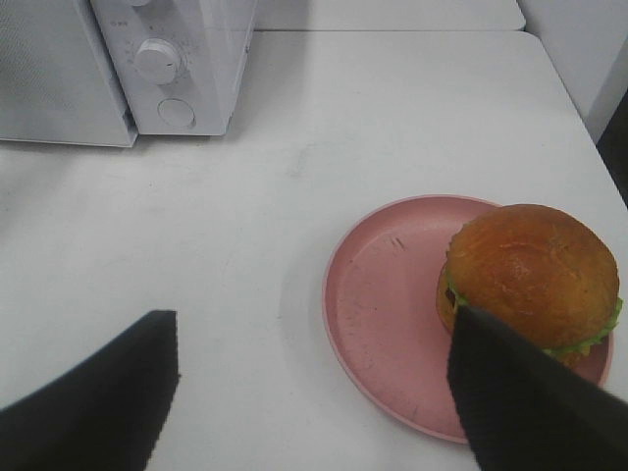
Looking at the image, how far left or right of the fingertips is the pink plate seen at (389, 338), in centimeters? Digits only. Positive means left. -6.2
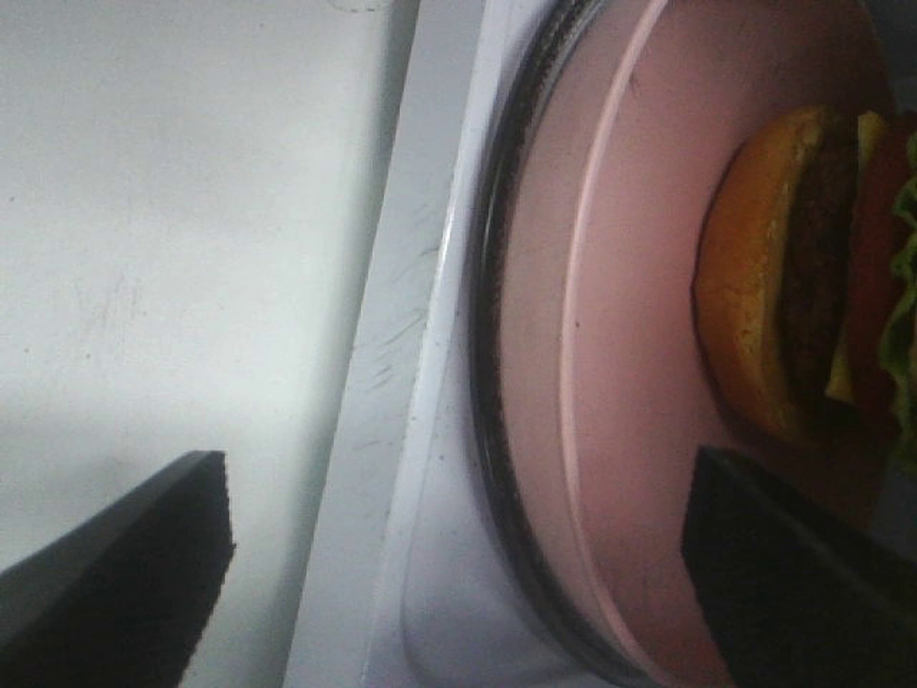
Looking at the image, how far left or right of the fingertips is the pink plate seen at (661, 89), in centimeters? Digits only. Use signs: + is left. -5.7
